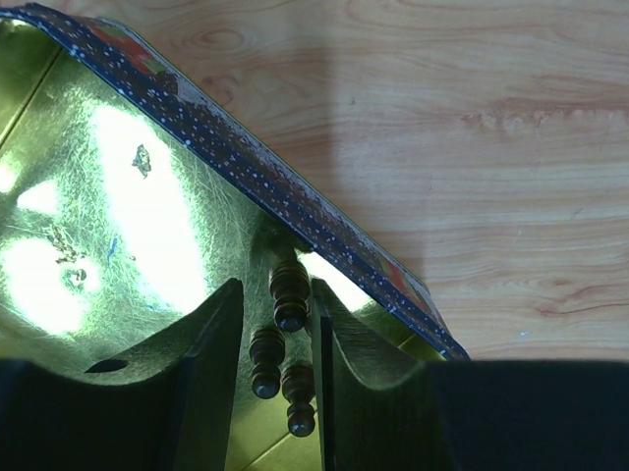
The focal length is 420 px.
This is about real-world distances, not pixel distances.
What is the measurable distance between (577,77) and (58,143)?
7.11 inches

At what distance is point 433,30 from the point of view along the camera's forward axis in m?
0.139

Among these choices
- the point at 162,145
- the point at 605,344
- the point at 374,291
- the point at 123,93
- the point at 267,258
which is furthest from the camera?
the point at 605,344

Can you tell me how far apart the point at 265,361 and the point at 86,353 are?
0.081 m

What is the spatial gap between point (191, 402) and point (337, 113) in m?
0.108

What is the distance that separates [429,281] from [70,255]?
14.5 cm

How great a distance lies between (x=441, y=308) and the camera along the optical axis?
0.185 m

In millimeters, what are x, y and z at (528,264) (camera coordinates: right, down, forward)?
(88, 12, 179)

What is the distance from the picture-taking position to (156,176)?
5.86 inches

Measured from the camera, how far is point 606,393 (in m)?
0.033

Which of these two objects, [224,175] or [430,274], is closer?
[224,175]

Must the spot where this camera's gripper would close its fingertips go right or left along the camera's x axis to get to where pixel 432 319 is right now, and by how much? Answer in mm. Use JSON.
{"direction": "right", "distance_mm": 50}

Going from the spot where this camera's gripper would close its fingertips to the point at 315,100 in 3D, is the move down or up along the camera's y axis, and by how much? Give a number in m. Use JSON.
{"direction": "up", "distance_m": 0.065}

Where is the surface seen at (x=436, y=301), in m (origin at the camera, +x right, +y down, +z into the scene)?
(0.052, 0.028, 0.184)

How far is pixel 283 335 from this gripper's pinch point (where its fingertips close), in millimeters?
41

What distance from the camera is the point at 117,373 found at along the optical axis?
0.065m

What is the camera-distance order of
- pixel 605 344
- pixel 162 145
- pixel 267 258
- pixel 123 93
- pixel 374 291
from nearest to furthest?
pixel 123 93 → pixel 374 291 → pixel 162 145 → pixel 267 258 → pixel 605 344

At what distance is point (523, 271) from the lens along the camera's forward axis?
7.09 inches

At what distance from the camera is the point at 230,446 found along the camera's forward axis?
208 mm

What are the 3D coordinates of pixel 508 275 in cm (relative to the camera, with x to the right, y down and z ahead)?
(8.1, 1.7, 18.1)

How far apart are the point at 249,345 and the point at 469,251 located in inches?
3.95

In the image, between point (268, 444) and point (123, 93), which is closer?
point (123, 93)

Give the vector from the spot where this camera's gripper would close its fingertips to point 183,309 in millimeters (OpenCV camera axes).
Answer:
(-41, 12, 25)

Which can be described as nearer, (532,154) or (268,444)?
(532,154)

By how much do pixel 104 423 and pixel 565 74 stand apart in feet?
0.550

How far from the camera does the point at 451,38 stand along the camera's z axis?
0.461ft

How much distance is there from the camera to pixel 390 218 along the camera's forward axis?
0.166 m
